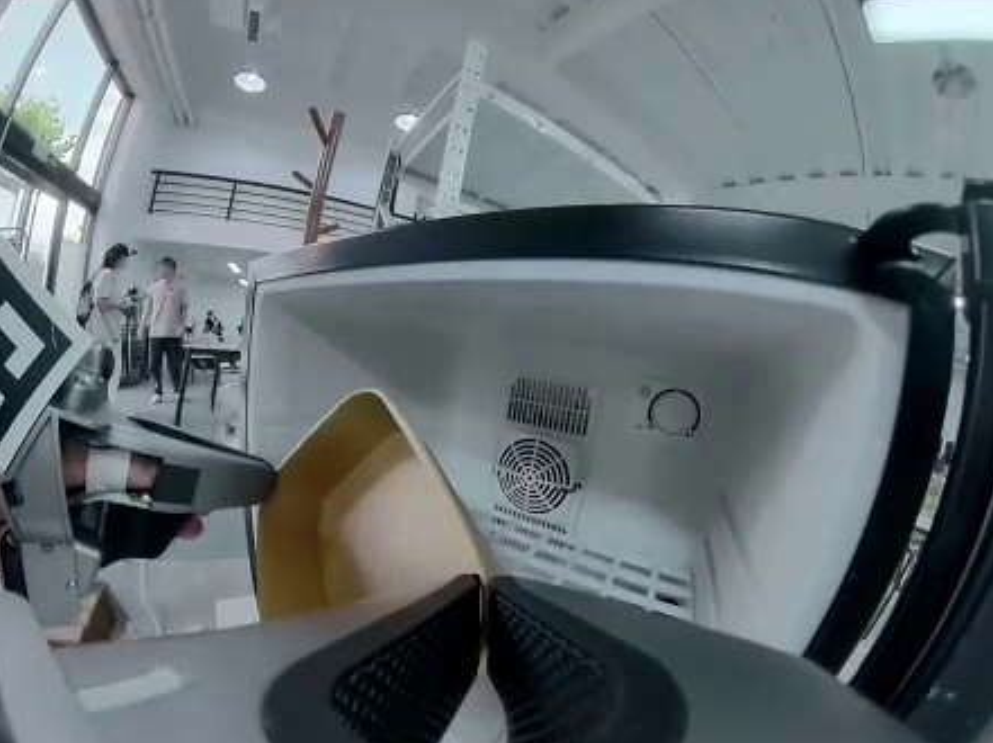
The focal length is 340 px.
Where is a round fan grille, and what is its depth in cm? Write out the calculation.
Pixel: (537, 478)
Opposite edges: (506, 448), (561, 504)
Span in pixels = √((561 - 506)² + (504 - 448)²) = 78 px
Real span ≈ 8.2 cm
Distance = focal length × real span / span in pixels = 340 × 8.2 / 78 = 35.7 cm
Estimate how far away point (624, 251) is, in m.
0.104
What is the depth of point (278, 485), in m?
0.176
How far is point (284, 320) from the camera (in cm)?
26.0
